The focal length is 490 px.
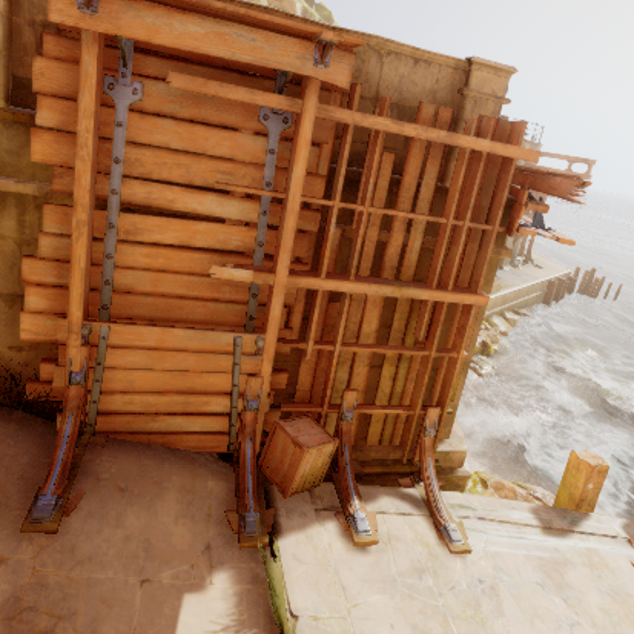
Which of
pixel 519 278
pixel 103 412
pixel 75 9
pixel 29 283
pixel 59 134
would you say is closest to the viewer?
pixel 75 9

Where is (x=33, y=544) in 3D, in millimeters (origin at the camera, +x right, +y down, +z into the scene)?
(-2321, 1836, 4370)

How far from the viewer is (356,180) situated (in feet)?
18.5

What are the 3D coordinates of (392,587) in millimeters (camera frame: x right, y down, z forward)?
(776, 2699, 5219)

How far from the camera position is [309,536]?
543cm

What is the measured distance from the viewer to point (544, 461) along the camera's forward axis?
13.6 metres

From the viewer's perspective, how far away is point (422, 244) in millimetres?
6025

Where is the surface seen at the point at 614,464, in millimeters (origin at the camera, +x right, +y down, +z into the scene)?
(8599, 4178, 14172)

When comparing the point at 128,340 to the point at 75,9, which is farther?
the point at 128,340

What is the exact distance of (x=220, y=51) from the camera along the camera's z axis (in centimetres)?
431

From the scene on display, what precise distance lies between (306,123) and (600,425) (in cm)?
1553

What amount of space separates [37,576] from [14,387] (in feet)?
6.98

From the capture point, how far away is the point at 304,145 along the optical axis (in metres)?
4.90

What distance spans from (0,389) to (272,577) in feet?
11.1

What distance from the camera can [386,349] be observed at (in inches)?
248

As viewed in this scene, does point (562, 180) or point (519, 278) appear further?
point (519, 278)

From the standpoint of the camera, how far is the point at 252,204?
5.35 m

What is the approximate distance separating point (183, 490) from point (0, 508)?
1.60 m

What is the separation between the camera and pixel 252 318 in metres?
5.83

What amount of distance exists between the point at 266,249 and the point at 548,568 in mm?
5267

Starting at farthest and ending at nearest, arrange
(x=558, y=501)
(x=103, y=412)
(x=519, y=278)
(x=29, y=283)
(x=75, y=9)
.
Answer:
(x=519, y=278) → (x=558, y=501) → (x=103, y=412) → (x=29, y=283) → (x=75, y=9)

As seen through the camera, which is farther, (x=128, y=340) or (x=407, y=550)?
(x=407, y=550)

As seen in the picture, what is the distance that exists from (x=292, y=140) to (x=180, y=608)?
4425 mm
